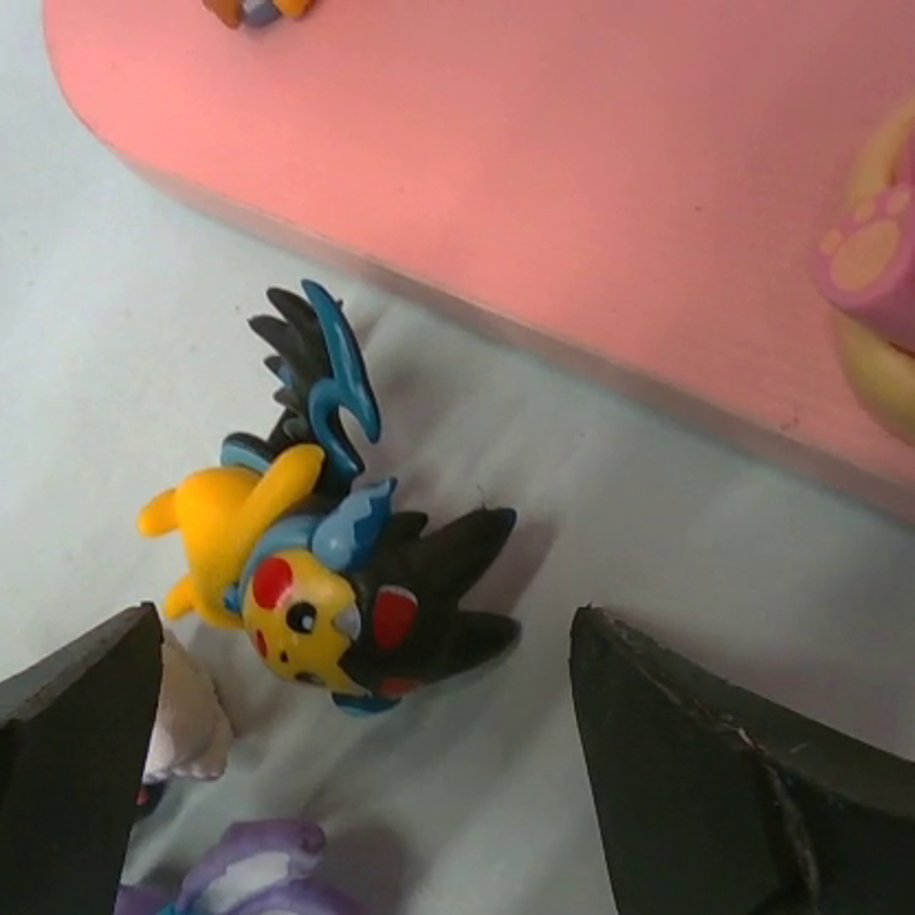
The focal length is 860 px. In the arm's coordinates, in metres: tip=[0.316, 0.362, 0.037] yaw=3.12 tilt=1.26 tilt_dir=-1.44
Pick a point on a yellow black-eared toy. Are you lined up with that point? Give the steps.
Yellow black-eared toy: pixel (339, 583)
Where the gripper would land if lowered straight down: (363, 626)
Offset right in the image ~ 0.005 m, ignoring height (the point only appears left of the landing spot because of the viewpoint)
Offset up in the image ~ 0.002 m
Image right, in the arm's axes = (cos(yaw), sin(yaw)) = (cos(3.12), sin(3.12)) = (-1.000, 0.022)
Image up, in the arm's axes = (-sin(yaw), cos(yaw)) = (-0.022, -1.000)
Move = offset right * image right + offset up * image up = 0.005 * (-1.000, 0.022) + 0.002 * (-0.022, -1.000) = (-0.005, -0.002) m
New position = tip + move = (0.316, 0.362) + (-0.005, -0.002) = (0.311, 0.360) m
Distance to move = sqrt((-0.005)**2 + (-0.002)**2) = 0.005 m
Lined up (within 0.02 m)? 0.005 < 0.02, so yes
